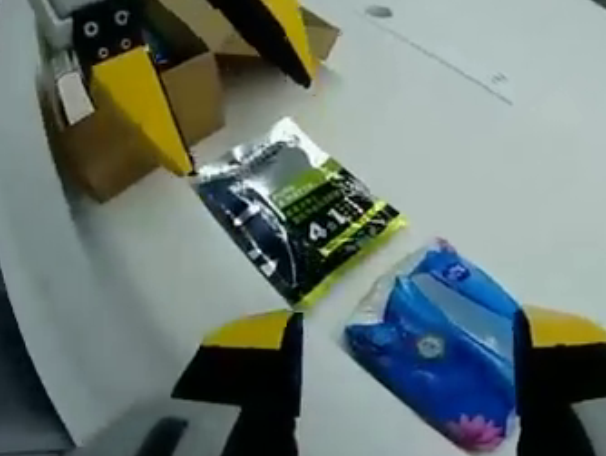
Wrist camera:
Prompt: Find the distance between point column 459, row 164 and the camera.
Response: 0.347m.

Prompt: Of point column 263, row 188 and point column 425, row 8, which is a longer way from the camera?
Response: Point column 425, row 8.

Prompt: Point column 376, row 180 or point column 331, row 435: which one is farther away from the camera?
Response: Point column 376, row 180.

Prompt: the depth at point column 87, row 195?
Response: 0.337m.

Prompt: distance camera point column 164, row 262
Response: 0.303m.

